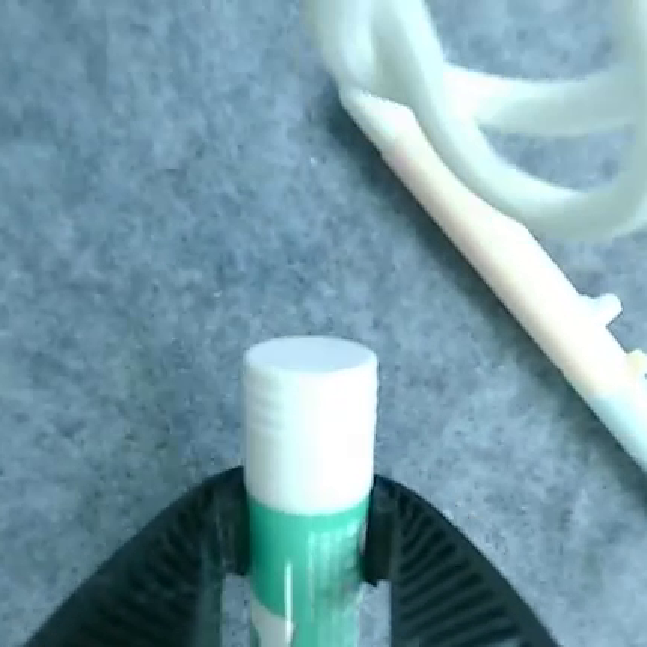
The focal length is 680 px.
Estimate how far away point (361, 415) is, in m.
0.11
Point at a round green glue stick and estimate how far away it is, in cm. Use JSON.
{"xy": [309, 398], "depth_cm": 10.3}
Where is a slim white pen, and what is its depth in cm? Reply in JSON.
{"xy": [549, 323], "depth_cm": 13.1}
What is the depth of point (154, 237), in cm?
13.5
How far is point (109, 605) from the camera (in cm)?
8.9
